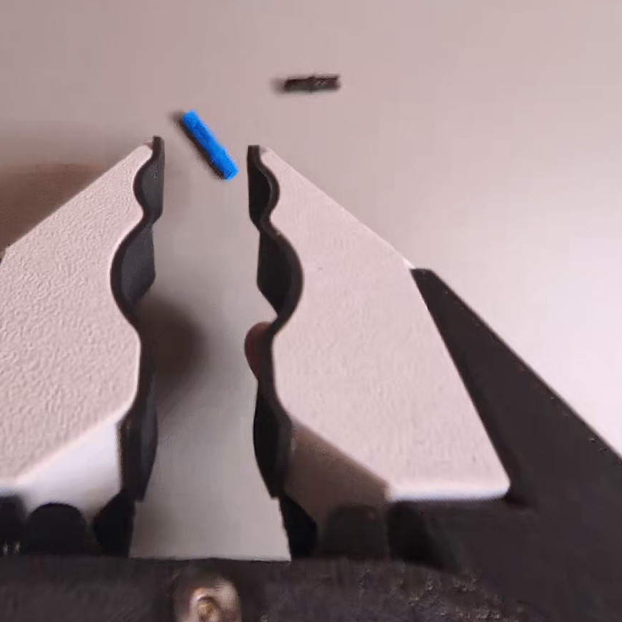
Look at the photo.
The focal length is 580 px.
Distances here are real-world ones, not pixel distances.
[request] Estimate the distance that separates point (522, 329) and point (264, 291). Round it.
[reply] 0.10 metres
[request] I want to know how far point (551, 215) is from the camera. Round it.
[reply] 0.19 metres
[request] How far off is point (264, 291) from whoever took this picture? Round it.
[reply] 0.11 metres
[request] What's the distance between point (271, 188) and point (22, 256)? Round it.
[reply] 0.05 metres
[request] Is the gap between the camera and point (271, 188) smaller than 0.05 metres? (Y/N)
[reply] N
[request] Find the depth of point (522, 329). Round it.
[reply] 0.18 metres
